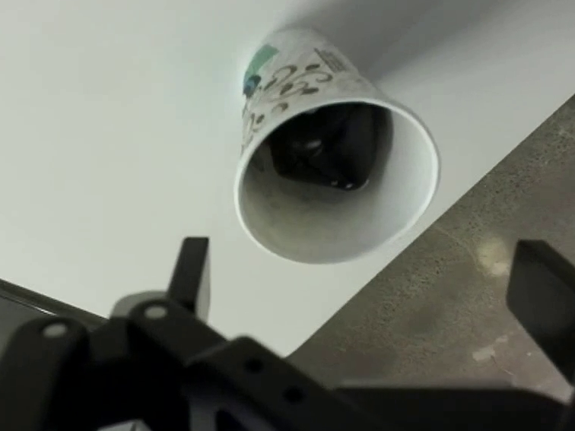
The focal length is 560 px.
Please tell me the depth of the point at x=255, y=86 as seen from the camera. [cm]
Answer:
Maybe 27.7 cm.
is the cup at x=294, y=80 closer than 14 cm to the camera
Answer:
no
